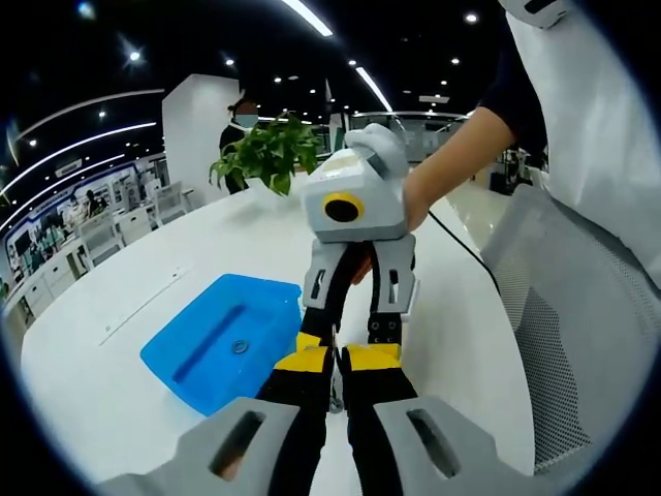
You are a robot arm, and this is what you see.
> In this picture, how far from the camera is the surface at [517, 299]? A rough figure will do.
The surface at [517, 299] sits about 0.23 meters away.
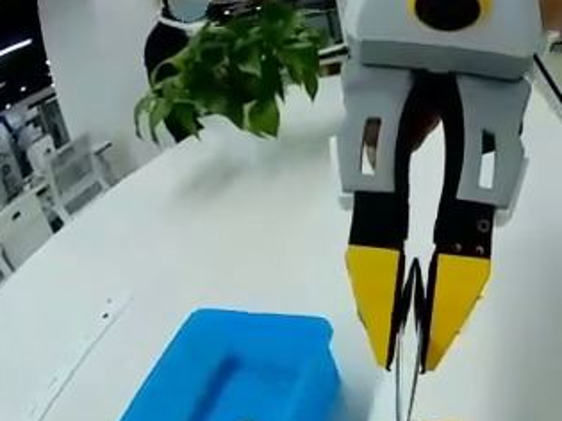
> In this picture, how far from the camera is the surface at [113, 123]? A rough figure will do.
The surface at [113, 123] sits about 2.99 meters away.
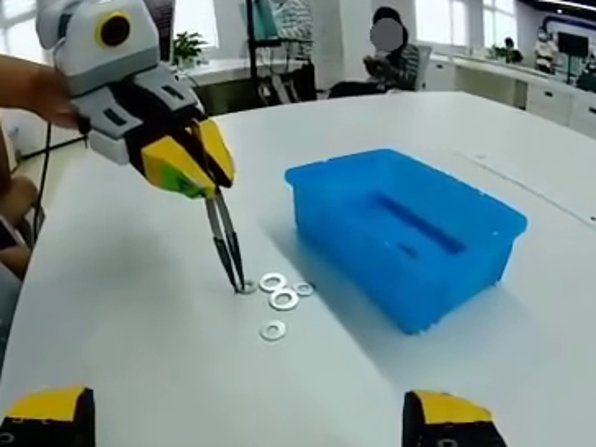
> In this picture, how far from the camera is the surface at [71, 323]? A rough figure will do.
The surface at [71, 323] sits about 0.20 meters away.
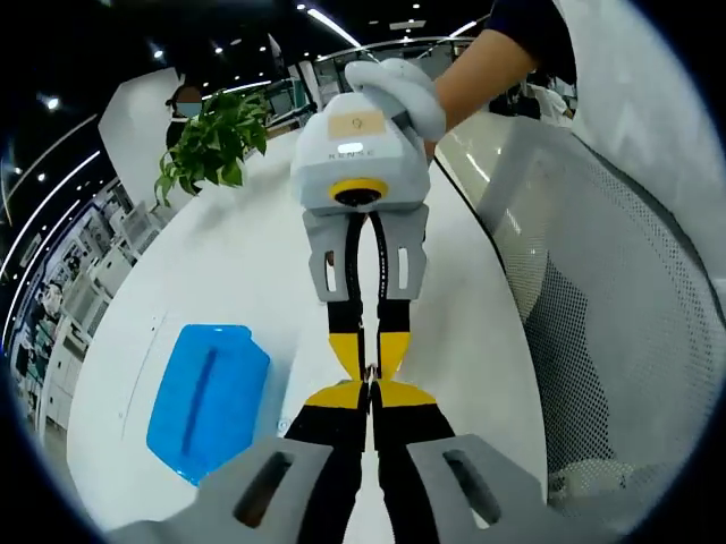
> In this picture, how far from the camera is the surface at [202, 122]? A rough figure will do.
The surface at [202, 122] sits about 0.45 meters away.
